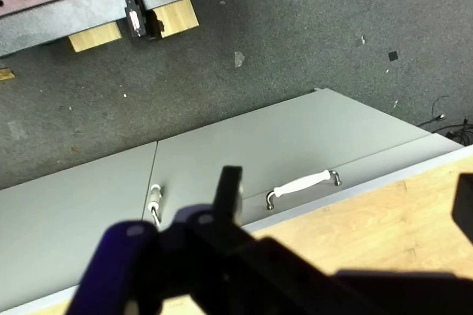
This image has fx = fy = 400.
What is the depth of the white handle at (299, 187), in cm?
75.3
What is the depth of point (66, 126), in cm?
137.1
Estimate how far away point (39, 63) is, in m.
1.298
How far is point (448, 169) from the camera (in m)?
0.675
